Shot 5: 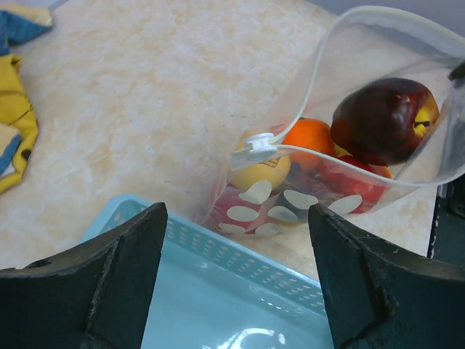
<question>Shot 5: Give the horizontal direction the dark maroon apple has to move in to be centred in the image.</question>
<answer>Left.</answer>
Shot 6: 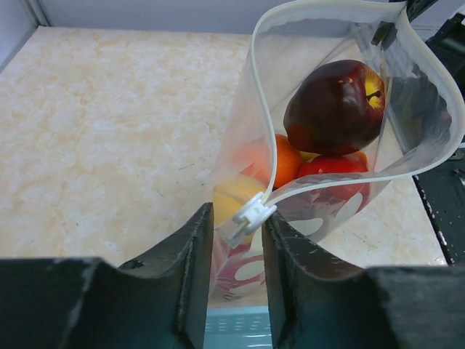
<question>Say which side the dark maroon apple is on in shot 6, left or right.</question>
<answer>Right.</answer>
